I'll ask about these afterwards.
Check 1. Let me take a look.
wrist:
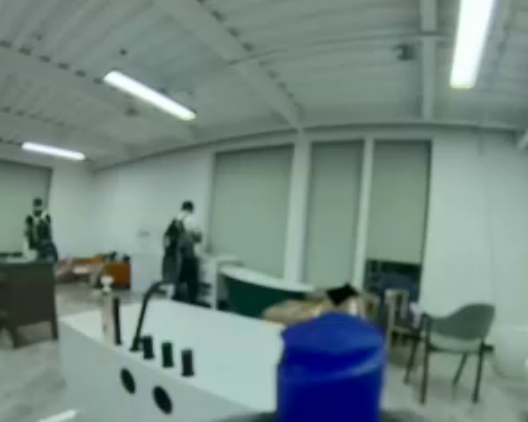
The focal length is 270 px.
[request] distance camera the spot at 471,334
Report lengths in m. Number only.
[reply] 1.27
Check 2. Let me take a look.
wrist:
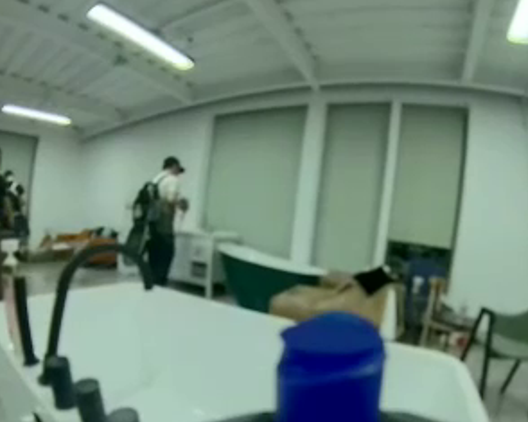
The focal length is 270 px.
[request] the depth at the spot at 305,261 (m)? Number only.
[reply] 3.13
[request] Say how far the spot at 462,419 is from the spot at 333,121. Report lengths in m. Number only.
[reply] 3.44
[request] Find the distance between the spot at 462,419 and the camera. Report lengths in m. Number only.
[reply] 0.33
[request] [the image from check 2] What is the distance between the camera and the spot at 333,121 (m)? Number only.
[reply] 3.37
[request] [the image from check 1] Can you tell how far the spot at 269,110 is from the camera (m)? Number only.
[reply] 3.91
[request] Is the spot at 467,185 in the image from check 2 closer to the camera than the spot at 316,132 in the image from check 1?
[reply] yes
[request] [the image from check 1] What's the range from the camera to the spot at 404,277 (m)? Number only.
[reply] 2.76
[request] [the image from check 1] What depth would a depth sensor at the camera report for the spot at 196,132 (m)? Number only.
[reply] 4.73
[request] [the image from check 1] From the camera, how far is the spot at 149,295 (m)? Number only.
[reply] 0.98
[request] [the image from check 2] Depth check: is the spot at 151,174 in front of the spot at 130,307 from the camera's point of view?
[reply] no
